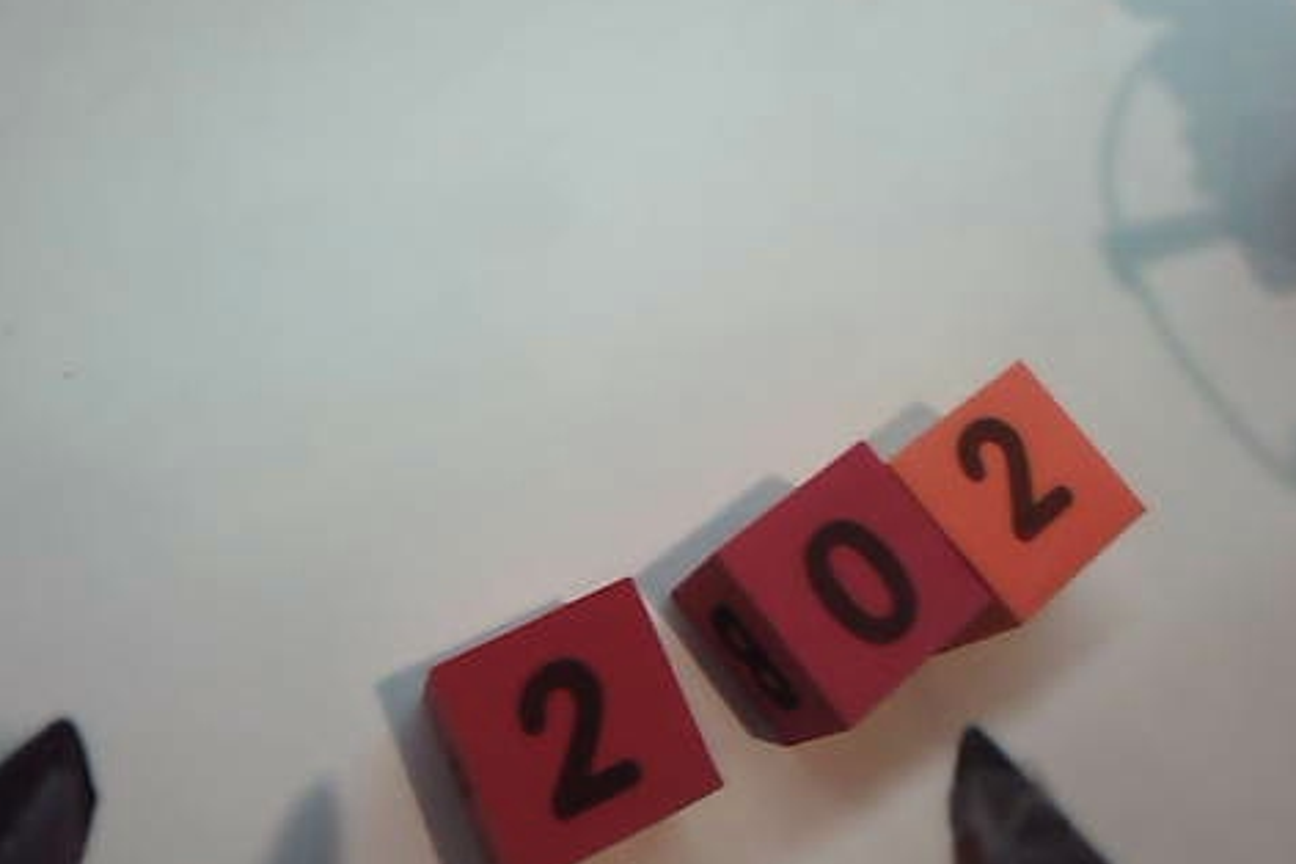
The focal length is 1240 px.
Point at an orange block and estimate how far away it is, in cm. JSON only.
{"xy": [1008, 474], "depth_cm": 31.7}
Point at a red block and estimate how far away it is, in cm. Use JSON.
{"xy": [562, 716], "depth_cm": 27.7}
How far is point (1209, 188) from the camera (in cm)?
44.1
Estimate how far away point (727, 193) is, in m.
0.40
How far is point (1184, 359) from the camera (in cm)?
40.9
